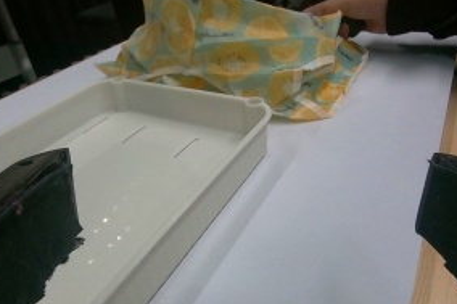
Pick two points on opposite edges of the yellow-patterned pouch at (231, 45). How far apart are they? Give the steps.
Real span: about 23.8 cm
Endpoints: (142, 25), (355, 75)
Span in the image = sqrt((355 - 142)^2 + (75 - 25)^2) = 219 px
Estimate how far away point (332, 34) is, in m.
0.346
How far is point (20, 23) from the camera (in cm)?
171.2
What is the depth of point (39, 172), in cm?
7.7
